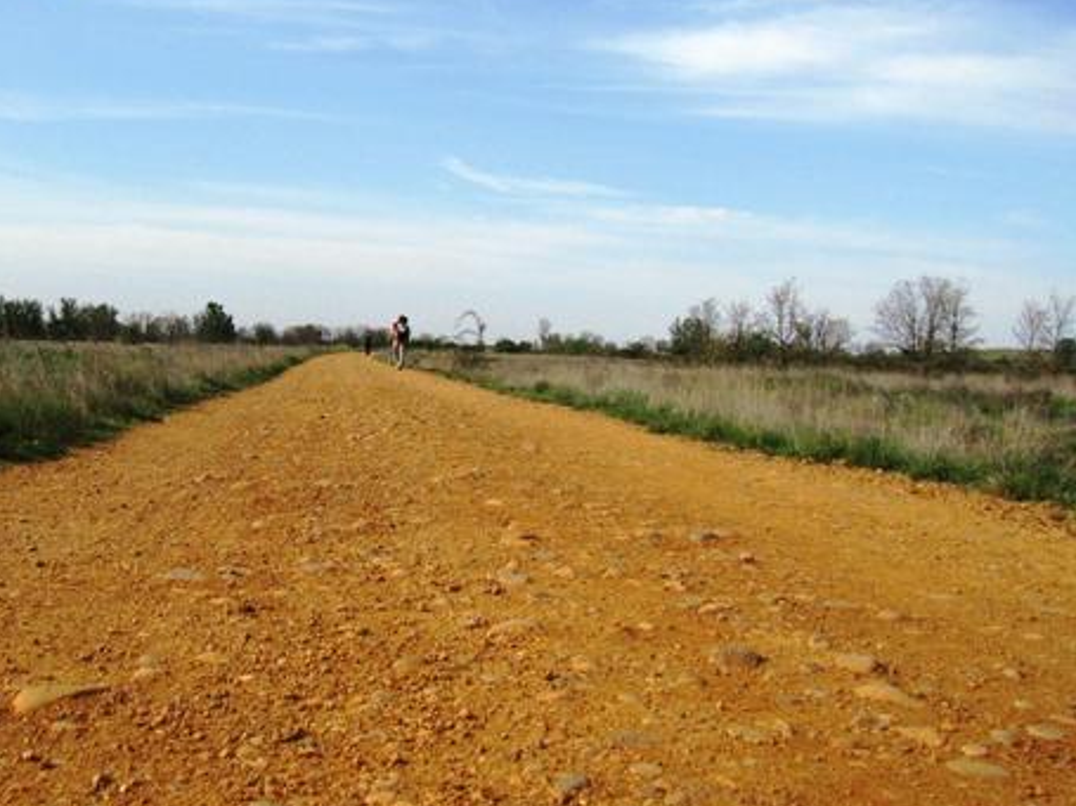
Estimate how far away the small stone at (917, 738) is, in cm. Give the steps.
Edges: (897, 729), (943, 741)
Physical size: about 15.4 cm
Size in pixels = sqrt((943 - 897)^2 + (741 - 729)^2) = 48 px
Focal length: about 1030 px
Distance = focal length * physical size / size in pixels = 1030 * 15.4 / 48 = 330.5 cm
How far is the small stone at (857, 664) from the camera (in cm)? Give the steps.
Edges: (832, 664), (882, 664)
Physical size: about 19.4 cm
Size in pixels = 882 - 832 = 50 px
Distance = focal length * physical size / size in pixels = 1030 * 19.4 / 50 = 399.6 cm
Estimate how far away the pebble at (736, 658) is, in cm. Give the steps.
Edges: (710, 654), (769, 659)
Physical size: about 23.2 cm
Size in pixels = sqrt((769 - 710)^2 + (659 - 654)^2) = 59 px
Distance = focal length * physical size / size in pixels = 1030 * 23.2 / 59 = 405.0 cm
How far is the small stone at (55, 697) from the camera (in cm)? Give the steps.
Edges: (12, 710), (102, 684)
Physical size: about 33.8 cm
Size in pixels = sqrt((102 - 12)^2 + (710 - 684)^2) = 94 px
Distance = focal length * physical size / size in pixels = 1030 * 33.8 / 94 = 370.4 cm
